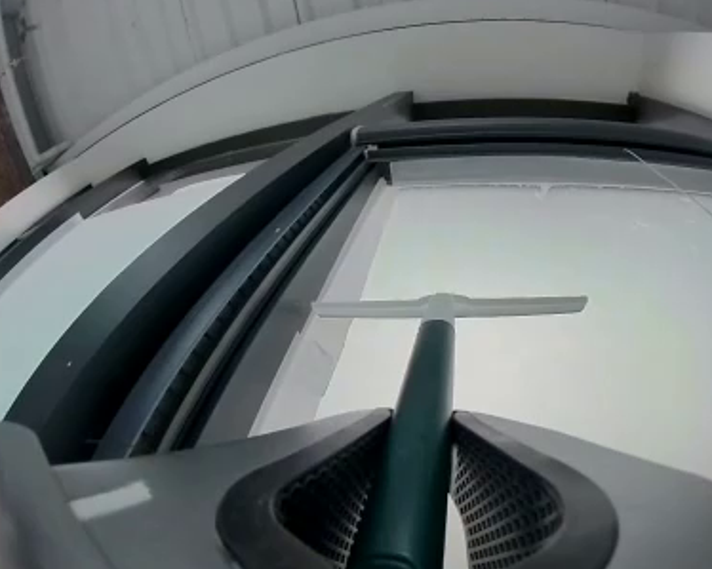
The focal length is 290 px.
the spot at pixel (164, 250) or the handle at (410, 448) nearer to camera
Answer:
handle at (410, 448)
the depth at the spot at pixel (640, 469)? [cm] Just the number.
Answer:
3.9
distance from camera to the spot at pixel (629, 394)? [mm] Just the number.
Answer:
141
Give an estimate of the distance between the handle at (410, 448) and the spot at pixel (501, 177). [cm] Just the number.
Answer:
45.8
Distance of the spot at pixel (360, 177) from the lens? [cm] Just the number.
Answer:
41.4
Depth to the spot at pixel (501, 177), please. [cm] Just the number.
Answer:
41.4
